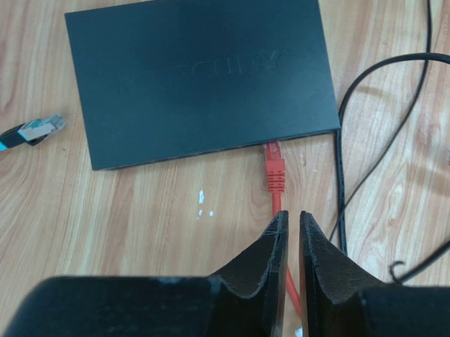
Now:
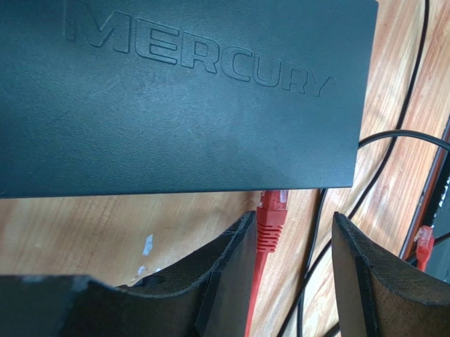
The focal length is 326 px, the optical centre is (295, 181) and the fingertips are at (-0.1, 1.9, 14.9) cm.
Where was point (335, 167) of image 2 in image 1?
[312, 115]
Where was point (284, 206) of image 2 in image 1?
[279, 155]
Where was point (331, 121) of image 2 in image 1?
[293, 83]
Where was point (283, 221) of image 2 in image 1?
[283, 167]
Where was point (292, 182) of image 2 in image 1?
[270, 134]
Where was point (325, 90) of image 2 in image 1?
[280, 61]
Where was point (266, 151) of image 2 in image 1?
[241, 117]
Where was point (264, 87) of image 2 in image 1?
[227, 77]
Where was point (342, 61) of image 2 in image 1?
[290, 35]
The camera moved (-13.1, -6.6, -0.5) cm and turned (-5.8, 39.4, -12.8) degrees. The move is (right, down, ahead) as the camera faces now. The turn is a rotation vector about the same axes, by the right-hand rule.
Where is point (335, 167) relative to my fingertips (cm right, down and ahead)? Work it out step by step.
Match in image 1: (312, 115)
Lens distortion: small
With the camera's turn undone = (312, 115) rotated by (5.8, -39.4, 12.8) degrees = (79, 37)
Parallax in x = 79 - 335 = -256 px
Pixels from centre = 79 - 295 = -216 px
Depth = (focal length * move right - pixels from centre * move ahead) / parallax = (326 * (-13.1) - (-216) * (-0.5)) / (-256) = (-4270.6 - 108) / (-256) = -4378.6 / (-256) = 17.1 cm
Right of the camera = (x - centre x) * depth / focal length = (335 - 295) * 17.1 / 326 = 2.1 cm
Down from the camera = (y - centre y) * depth / focal length = (167 - 181) * 17.1 / 326 = -0.7 cm
Offset = (right, down, depth) - fingertips = (2.1, -0.7, 17.1) - (-0.1, 1.9, 14.9) = (2.2, -2.6, 2.2) cm
Between the fingers? no
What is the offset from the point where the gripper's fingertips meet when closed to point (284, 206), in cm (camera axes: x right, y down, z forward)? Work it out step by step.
Match in image 1: (279, 155)
Lens distortion: small
With the camera's turn undone = (279, 155) rotated by (5.8, -39.4, 12.8) degrees = (14, 69)
Parallax in x = 14 - 284 = -270 px
Pixels from centre = 14 - 295 = -281 px
Depth = (focal length * move right - pixels from centre * move ahead) / parallax = (326 * (-13.1) - (-281) * (-0.5)) / (-270) = (-4270.6 - 140.5) / (-270) = -4411.1 / (-270) = 16.3 cm
Right of the camera = (x - centre x) * depth / focal length = (284 - 295) * 16.3 / 326 = -0.6 cm
Down from the camera = (y - centre y) * depth / focal length = (206 - 181) * 16.3 / 326 = 1.2 cm
Offset = (right, down, depth) - fingertips = (-0.6, 1.2, 16.3) - (-0.1, 1.9, 14.9) = (-0.5, -0.7, 1.4) cm
Between the fingers? maybe
